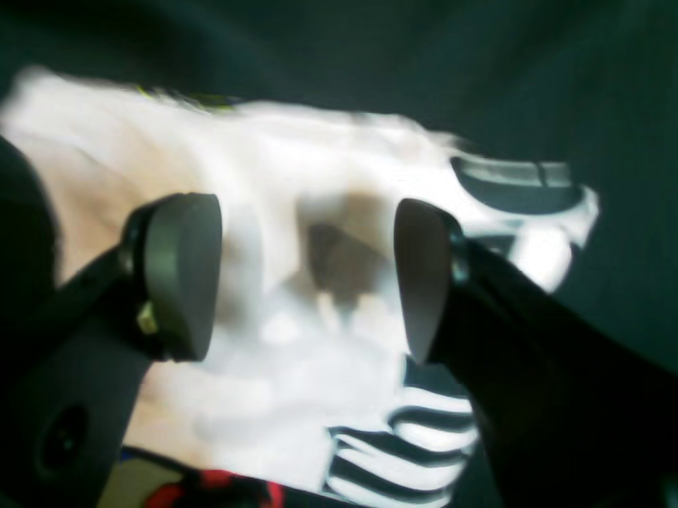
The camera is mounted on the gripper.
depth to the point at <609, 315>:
0.197 m
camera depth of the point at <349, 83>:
0.182 m
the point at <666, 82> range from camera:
0.168 m
